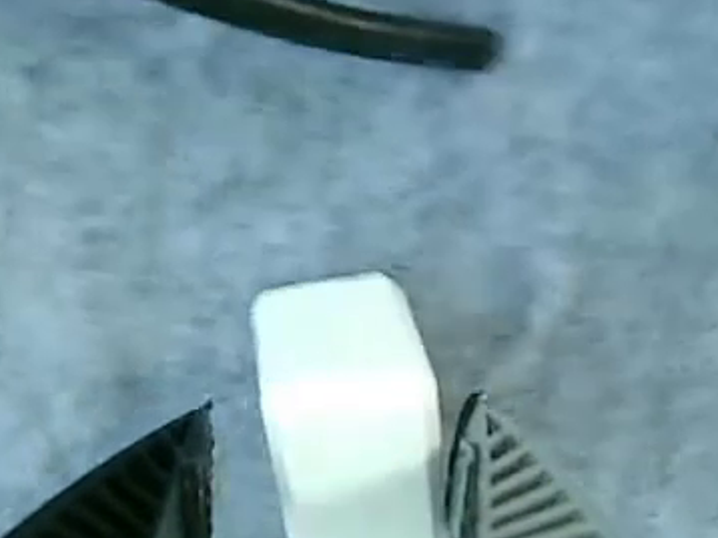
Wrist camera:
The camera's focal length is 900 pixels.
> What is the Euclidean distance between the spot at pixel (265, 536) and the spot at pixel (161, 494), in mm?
43 millimeters
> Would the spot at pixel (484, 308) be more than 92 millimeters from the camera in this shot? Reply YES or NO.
YES
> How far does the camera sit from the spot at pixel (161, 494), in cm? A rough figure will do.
11 centimeters
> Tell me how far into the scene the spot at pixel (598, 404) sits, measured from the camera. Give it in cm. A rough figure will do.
15 centimeters
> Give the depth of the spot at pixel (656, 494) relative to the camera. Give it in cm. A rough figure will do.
16 centimeters
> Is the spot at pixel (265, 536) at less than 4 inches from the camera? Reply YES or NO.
NO
